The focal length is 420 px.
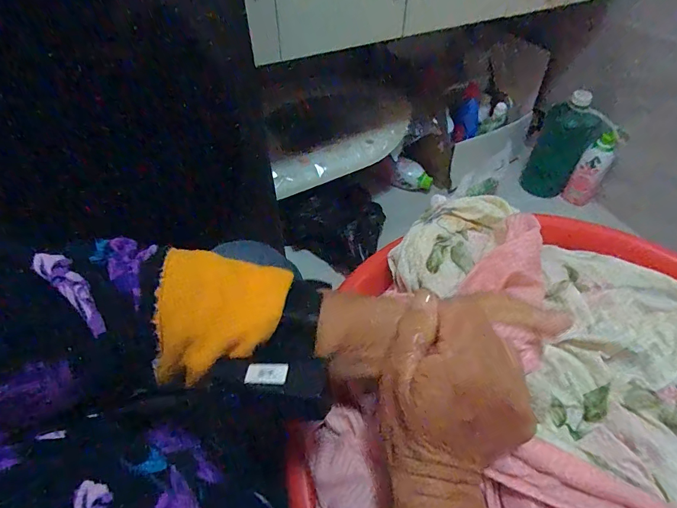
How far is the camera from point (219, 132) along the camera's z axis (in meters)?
0.701

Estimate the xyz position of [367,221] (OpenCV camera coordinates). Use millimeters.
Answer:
(68, -75, 972)

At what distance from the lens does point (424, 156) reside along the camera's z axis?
1.037 m

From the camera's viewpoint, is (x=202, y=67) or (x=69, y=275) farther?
(x=202, y=67)

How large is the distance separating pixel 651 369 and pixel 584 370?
0.053 metres

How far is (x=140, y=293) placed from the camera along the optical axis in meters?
0.248

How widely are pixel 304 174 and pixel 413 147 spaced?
0.934 ft

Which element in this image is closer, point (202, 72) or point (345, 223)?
point (202, 72)

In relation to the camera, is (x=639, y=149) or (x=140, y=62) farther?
(x=639, y=149)

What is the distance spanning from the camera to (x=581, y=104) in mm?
947

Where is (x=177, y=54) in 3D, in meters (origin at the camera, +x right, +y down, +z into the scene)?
(-0.194, -0.241, 0.508)

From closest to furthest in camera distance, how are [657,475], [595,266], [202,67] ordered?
[657,475]
[595,266]
[202,67]

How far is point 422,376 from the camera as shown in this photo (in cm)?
22.4

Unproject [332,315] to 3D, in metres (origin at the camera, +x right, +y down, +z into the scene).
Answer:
(-0.004, 0.041, 0.279)

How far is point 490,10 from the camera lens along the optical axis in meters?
0.746

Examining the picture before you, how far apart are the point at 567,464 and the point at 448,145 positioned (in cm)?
89.1

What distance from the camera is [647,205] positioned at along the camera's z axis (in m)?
1.011

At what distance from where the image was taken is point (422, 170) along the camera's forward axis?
1069 mm

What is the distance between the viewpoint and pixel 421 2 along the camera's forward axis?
691mm

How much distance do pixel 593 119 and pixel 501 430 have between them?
0.965 meters

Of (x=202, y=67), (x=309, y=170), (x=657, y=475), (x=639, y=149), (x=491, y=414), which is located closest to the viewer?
(x=491, y=414)

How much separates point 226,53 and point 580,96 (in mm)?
807

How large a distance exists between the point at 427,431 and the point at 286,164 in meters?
0.727
